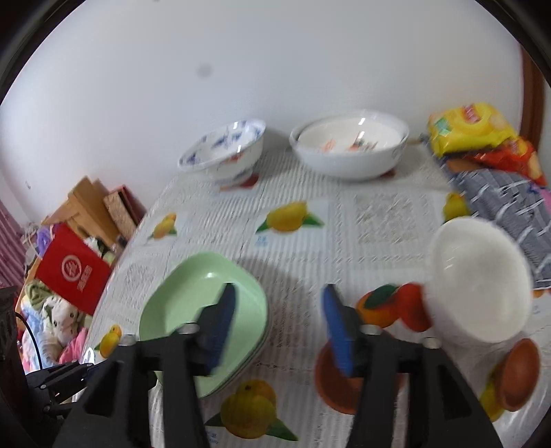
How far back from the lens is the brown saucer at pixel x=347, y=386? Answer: 13.3 cm
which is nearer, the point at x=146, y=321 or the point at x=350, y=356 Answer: the point at x=350, y=356
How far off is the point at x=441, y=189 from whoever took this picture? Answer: 25.2 cm
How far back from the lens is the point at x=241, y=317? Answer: 19.4 cm
